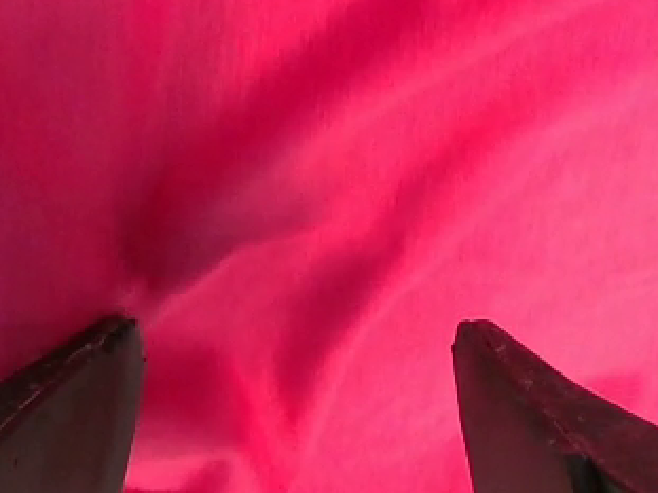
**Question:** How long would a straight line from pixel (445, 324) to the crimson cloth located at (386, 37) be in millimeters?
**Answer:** 75 millimeters

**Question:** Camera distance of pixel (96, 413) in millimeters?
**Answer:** 122 millimeters

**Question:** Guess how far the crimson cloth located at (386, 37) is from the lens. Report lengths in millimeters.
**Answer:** 139 millimeters

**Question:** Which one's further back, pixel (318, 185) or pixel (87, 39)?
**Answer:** pixel (318, 185)

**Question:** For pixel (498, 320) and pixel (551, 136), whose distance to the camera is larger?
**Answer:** pixel (498, 320)

